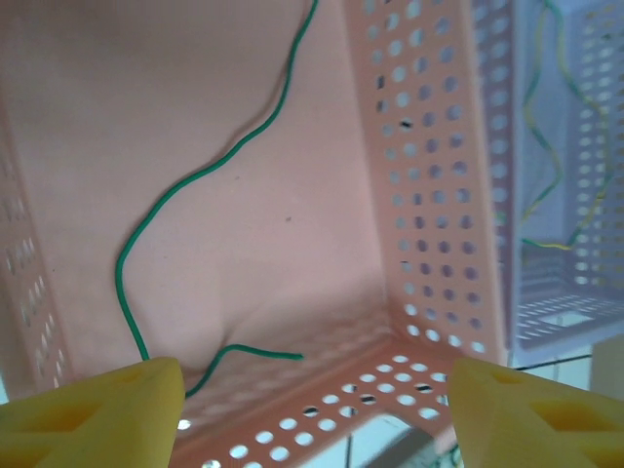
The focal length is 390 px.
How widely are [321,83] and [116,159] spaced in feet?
0.418

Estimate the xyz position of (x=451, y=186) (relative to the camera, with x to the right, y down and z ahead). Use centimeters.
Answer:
(7.9, -2.8, 21.5)

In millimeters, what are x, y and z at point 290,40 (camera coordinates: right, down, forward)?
(-12, -114, 224)

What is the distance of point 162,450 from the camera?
0.085 metres

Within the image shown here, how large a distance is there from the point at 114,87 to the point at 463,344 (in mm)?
232

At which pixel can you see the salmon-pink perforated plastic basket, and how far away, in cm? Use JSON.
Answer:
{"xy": [429, 195], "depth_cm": 22.8}

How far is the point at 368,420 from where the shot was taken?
19.8 cm

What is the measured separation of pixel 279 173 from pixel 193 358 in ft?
0.364

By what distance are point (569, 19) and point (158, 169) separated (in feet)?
1.512

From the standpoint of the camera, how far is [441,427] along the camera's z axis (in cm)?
18.8

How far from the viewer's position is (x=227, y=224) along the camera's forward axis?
8.15 inches

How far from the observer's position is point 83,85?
0.549 ft

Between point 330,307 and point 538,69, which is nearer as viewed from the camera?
point 330,307

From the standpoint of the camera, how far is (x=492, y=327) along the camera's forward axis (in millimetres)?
213

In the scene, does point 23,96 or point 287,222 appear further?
point 287,222

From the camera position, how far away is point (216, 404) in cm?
20.6

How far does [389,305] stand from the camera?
270 mm

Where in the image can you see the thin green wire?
[195,175]

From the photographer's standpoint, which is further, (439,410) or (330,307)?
(330,307)
